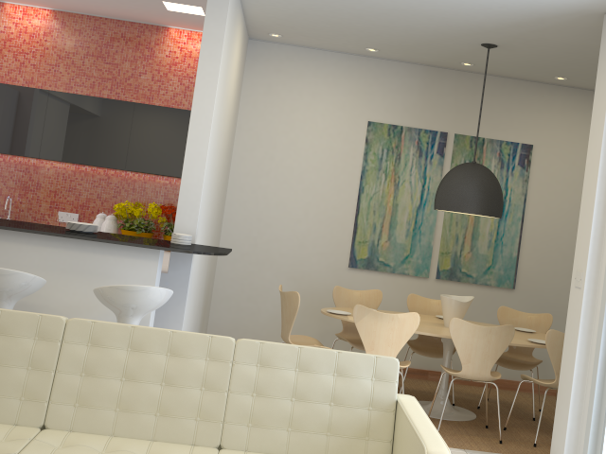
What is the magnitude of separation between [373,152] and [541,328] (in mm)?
2382

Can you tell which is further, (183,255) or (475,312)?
(475,312)

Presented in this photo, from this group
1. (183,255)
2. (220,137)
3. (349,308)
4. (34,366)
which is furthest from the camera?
(349,308)

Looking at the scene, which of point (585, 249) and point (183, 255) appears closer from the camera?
point (585, 249)

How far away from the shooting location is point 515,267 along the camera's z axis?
8.55 metres

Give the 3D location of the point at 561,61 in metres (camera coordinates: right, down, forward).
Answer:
(2.33, -1.50, 7.38)

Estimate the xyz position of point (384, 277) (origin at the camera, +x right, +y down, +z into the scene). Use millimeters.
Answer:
(837, 513, 8546)

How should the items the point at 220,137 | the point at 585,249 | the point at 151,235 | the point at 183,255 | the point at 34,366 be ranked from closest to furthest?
the point at 34,366 < the point at 585,249 < the point at 183,255 < the point at 220,137 < the point at 151,235

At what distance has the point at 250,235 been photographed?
8506 millimetres

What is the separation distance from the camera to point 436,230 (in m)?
8.54

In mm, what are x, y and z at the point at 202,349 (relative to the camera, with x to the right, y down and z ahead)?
(-466, 567, 3980)

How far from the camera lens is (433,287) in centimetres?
856

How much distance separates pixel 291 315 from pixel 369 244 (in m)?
1.93

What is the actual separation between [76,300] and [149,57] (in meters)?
3.74

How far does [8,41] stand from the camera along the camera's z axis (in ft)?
27.5

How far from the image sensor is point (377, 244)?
335 inches

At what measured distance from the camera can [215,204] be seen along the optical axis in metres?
7.29

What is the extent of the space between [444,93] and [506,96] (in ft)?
2.12

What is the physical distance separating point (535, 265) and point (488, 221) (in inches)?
26.5

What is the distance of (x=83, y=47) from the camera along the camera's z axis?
841cm

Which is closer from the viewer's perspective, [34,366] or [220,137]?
[34,366]

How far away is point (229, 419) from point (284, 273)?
15.2ft

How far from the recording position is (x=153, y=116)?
8103mm
